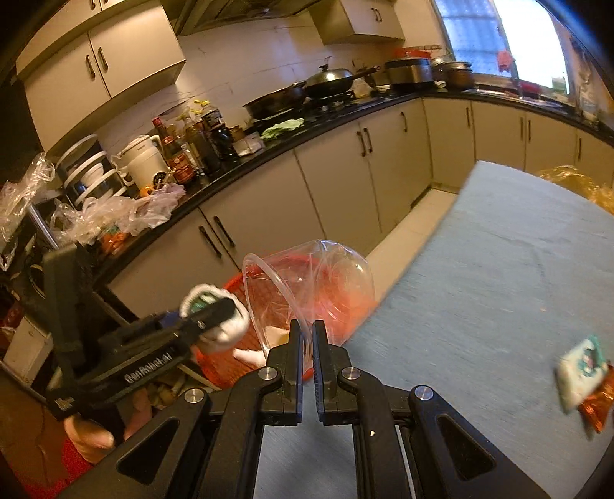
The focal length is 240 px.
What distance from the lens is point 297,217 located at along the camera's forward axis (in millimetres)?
905

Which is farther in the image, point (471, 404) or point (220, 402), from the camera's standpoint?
point (471, 404)

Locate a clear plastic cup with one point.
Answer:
(319, 284)

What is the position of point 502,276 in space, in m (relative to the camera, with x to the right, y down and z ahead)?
(0.235, 0.014, 0.201)

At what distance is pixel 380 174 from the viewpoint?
113.3cm

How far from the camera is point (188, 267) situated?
70.2 cm

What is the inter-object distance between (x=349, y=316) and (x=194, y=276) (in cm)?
69.7

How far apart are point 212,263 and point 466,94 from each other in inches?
66.90

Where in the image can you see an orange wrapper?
[599, 403]

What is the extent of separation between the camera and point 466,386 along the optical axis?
146 mm

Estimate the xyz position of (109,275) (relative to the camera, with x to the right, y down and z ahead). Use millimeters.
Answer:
(-585, 34, 534)

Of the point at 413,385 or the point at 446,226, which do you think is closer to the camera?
the point at 413,385

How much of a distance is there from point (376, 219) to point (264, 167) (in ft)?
2.478

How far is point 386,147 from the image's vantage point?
1090 mm

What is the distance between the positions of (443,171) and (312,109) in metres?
1.101

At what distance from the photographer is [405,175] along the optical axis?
130.2cm

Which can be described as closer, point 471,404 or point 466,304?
point 471,404

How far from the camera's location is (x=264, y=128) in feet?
3.051

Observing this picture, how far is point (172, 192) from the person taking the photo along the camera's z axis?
604 mm
